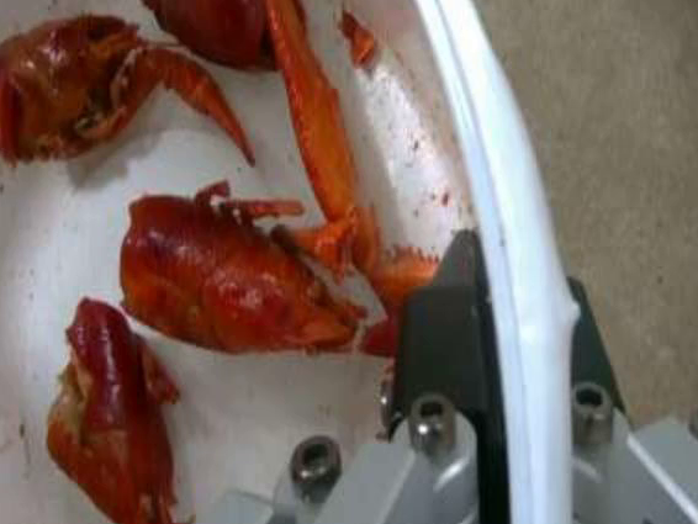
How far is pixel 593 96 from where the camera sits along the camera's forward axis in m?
0.648

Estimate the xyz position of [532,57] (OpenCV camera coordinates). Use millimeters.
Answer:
(215, -179, 680)

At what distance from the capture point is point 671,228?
2.018ft

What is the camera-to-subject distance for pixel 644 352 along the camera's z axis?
639 millimetres

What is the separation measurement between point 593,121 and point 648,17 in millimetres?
101

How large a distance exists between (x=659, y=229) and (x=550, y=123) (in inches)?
5.91

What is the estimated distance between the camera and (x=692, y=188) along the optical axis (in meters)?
0.601

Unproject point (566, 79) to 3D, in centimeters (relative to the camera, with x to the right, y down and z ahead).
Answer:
(25.0, -15.7, 66.2)

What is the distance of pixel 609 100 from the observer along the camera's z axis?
2.098 ft

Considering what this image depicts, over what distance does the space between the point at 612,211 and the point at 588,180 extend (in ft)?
0.121

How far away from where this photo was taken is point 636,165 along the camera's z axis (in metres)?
0.629

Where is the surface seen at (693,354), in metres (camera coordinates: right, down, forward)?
(0.371, 0.076, 0.613)

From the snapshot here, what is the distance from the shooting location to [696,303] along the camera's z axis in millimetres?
608

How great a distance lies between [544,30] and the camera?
0.671 meters

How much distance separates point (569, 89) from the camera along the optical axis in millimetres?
661
